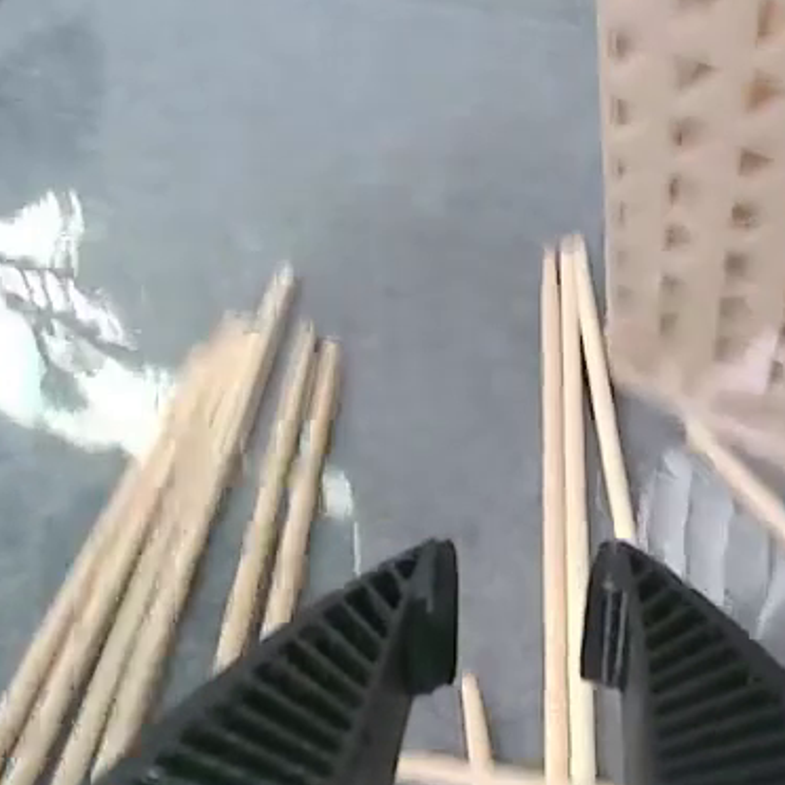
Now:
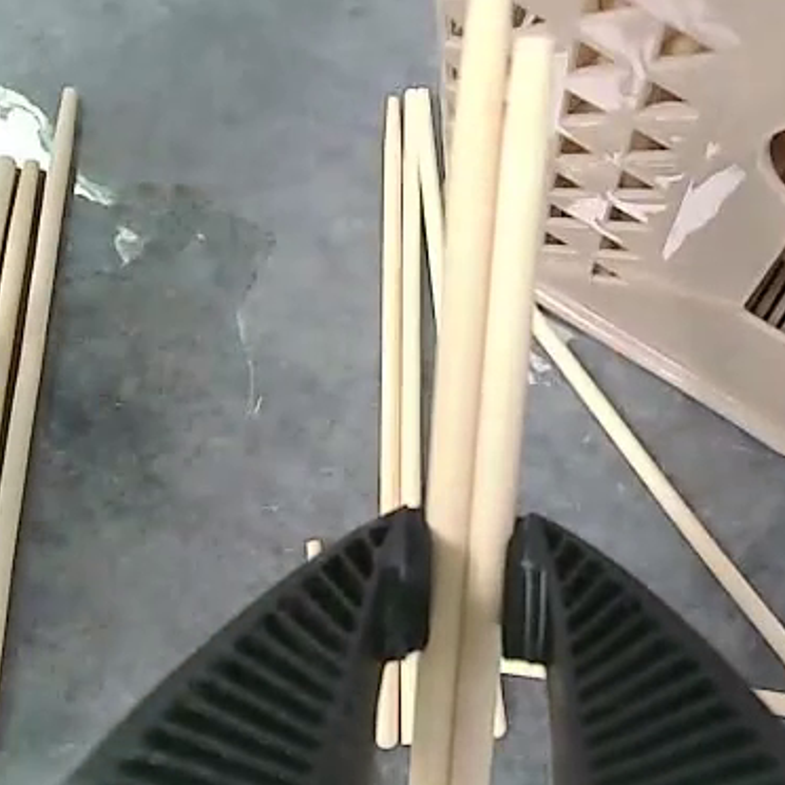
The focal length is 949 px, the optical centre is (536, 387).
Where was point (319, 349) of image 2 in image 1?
[480, 488]
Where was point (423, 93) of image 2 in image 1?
[578, 240]
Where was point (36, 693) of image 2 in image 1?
out of view
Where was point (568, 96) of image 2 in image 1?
[739, 153]
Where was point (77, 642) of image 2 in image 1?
out of view
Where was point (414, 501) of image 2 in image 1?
hidden
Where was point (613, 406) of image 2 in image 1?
out of view
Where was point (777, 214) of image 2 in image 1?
out of view
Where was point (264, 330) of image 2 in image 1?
[425, 471]
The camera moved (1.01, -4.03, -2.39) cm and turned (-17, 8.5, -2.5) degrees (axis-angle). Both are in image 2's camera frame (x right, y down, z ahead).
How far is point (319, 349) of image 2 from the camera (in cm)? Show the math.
Match in image 1: (480, 488)
Lens distortion: small
With the camera's turn undone = (480, 488) rotated by (17, -8.5, 2.5) degrees = (335, 197)
Parallax in y = 197 − 349 = -152 px
Pixels from centre = 197 − 387 = -190 px
Depth = (focal length × move down − pixels from centre × move ahead) ÷ parallax = (949 × (-4.03) − (-190) × (-2.39)) ÷ (-152) = (-3824.47 − 454.1) ÷ (-152) = -4278.57 ÷ (-152) = 28.1 cm
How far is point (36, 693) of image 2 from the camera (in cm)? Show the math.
Match in image 1: out of view, so can't triangulate
Depth by eye ≈ 24.2 cm
